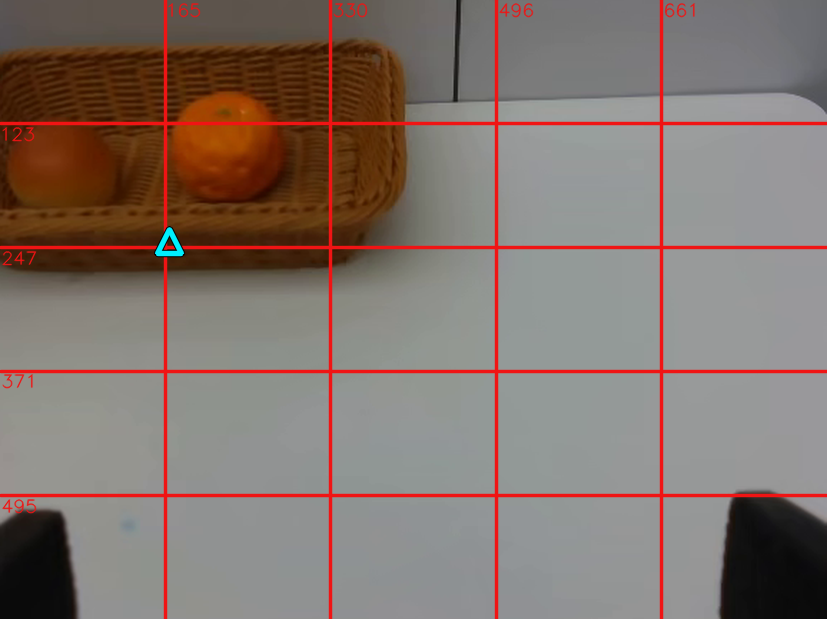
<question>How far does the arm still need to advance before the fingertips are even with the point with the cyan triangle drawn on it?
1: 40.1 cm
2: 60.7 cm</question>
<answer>1: 40.1 cm</answer>
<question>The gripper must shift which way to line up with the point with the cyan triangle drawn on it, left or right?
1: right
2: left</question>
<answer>2: left</answer>
